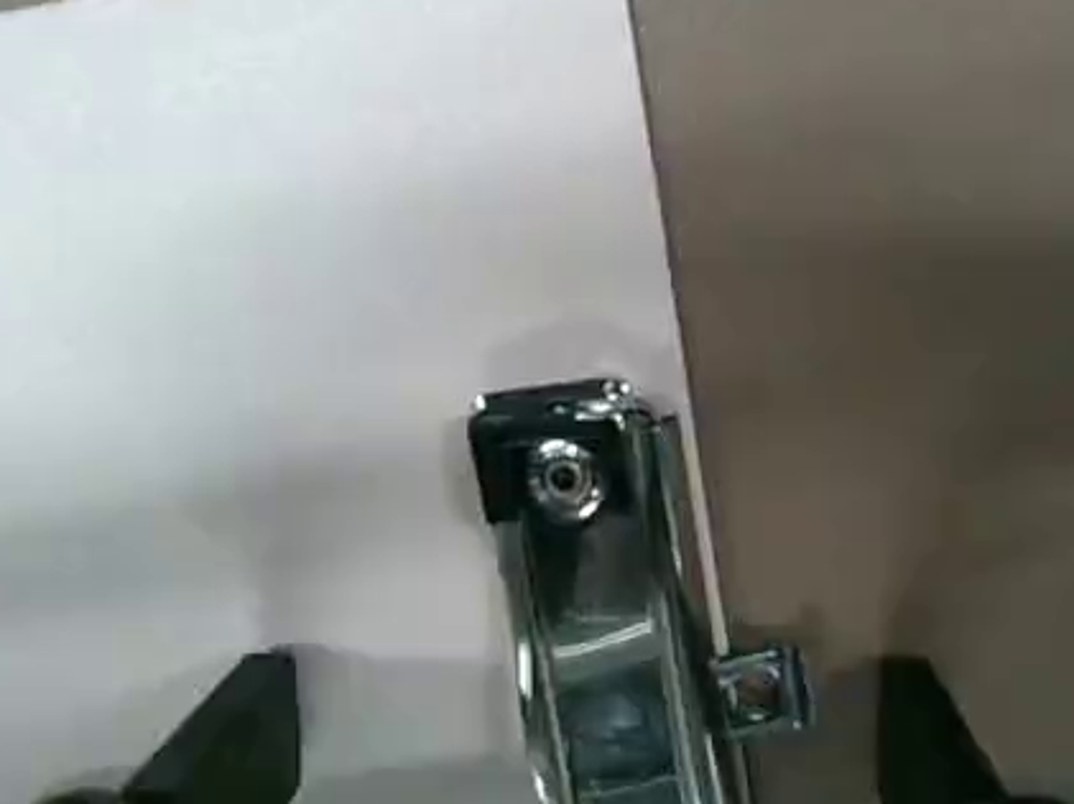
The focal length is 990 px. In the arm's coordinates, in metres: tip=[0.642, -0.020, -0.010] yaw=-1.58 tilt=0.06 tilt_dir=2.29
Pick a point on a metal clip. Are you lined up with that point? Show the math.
Metal clip: pixel (618, 667)
Spot straight below the gripper: (595, 672)
Error right in the picture ≈ 0.005 m
Error up in the picture ≈ 0.012 m
Picture right, in the arm's axes = (cos(yaw), sin(yaw)) = (cos(-1.58), sin(-1.58)) = (-0.009, -1.000)
Picture up, in the arm's axes = (-sin(yaw), cos(yaw)) = (1.000, -0.009)
Move = error right · picture right + error up · picture up = 0.005 · (-0.009, -1.000) + 0.012 · (1.000, -0.009) = (0.012, -0.005) m
Goal = tip + move = (0.642, -0.020) + (0.012, -0.005) = (0.654, -0.025) m
Distance to move = √(0.012² + (-0.005)²) = 0.013 m
Lined up (within 0.02 m)? 0.013 < 0.02, so yes
